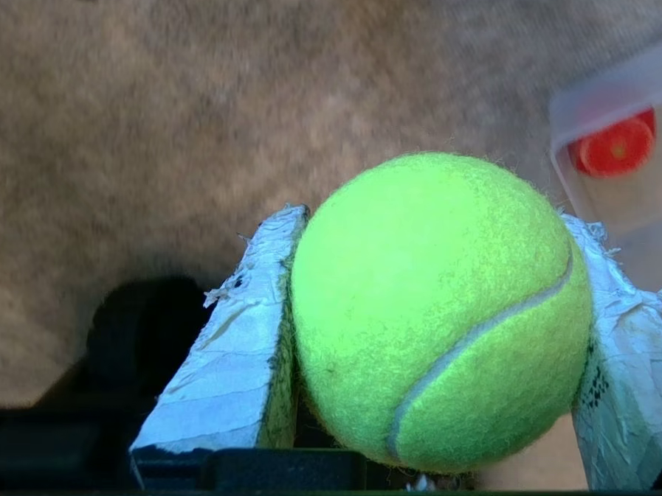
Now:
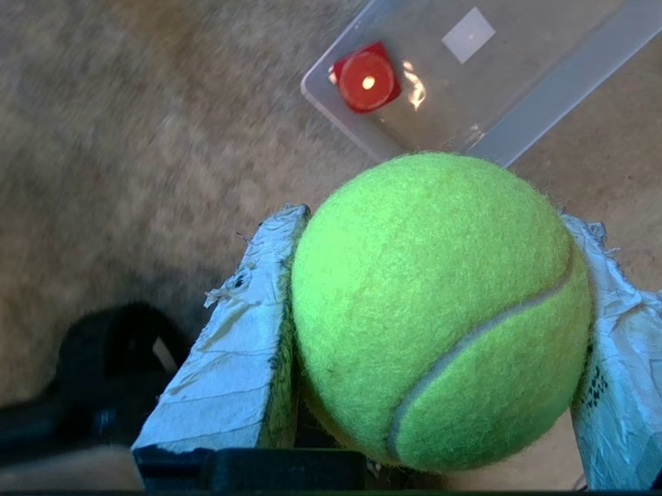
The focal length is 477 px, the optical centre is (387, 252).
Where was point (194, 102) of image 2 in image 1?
[373, 88]
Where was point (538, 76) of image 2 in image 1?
out of view
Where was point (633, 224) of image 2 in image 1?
out of view
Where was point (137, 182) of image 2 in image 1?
[268, 156]
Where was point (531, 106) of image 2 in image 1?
out of view
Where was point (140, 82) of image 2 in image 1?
[313, 48]
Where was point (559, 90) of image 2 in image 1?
out of view
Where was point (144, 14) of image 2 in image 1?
out of view
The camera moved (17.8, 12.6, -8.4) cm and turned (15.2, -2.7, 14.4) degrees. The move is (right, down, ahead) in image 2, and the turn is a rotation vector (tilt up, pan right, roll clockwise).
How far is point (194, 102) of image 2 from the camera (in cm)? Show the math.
In image 1: (373, 88)
Lens distortion: small
Corrected for the turn = (373, 88) rotated by (-15.2, 2.7, -14.4) degrees = (373, 225)
Disparity in x = 373 - 194 = 179 px
Pixels from centre = 373 - 387 = -14 px
Depth = (focal length * move right - pixels from centre * move ahead) / disparity = (477 * 17.8 - (-14) * (-8.4)) / 179 = (8490.6 - 117.6) / 179 = 8373 / 179 = 46.8 cm
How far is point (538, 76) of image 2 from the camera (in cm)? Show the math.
In image 1: out of view, so can't triangulate
Depth ≈ 46.1 cm
